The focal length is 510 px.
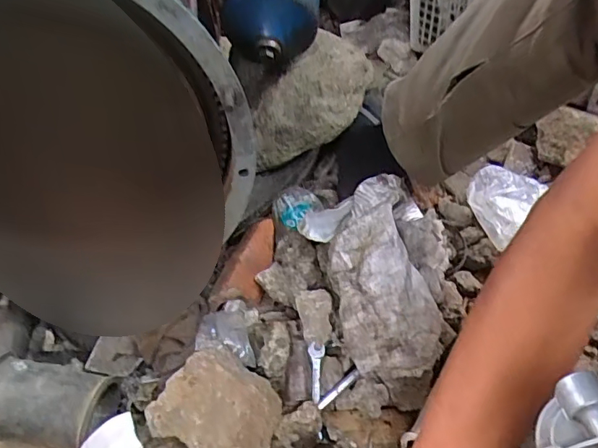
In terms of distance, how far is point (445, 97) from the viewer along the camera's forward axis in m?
0.509

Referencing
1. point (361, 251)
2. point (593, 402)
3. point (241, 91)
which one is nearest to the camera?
point (593, 402)

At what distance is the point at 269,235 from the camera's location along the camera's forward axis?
658 millimetres

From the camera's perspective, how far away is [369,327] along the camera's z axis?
531 millimetres

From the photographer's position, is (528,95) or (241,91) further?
(528,95)

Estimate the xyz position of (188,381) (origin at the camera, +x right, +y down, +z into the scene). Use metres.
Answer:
(-0.111, 0.159, 0.516)

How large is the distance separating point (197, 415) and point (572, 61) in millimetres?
468

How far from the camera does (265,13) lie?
554mm

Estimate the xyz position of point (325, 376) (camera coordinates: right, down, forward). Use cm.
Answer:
(2.9, 16.4, 55.4)

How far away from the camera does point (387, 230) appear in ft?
1.761

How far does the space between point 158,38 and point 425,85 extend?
11.30 inches

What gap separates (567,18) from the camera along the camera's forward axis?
417 mm

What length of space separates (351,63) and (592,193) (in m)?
0.377

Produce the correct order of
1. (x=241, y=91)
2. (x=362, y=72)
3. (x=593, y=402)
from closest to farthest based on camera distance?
(x=593, y=402) → (x=241, y=91) → (x=362, y=72)

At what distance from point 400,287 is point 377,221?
0.074 meters

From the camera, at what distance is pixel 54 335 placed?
58.6 cm

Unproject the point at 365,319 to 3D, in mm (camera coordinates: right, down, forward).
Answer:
(69, 99, 533)

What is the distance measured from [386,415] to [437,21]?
1.966 ft

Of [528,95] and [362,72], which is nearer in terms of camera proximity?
[528,95]

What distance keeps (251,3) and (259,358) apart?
14.85 inches

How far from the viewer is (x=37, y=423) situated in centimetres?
47.0

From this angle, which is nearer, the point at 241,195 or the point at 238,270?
the point at 241,195

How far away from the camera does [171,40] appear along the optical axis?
0.387m
